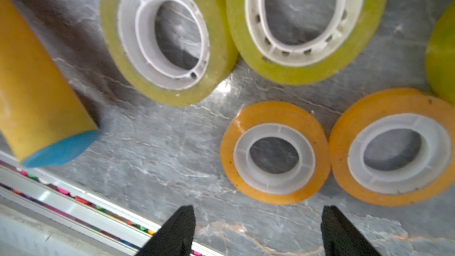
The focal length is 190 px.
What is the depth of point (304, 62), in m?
0.065
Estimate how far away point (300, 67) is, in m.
0.065
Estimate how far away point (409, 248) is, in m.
0.115
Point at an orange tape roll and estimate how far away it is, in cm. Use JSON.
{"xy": [278, 119], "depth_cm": 8.7}
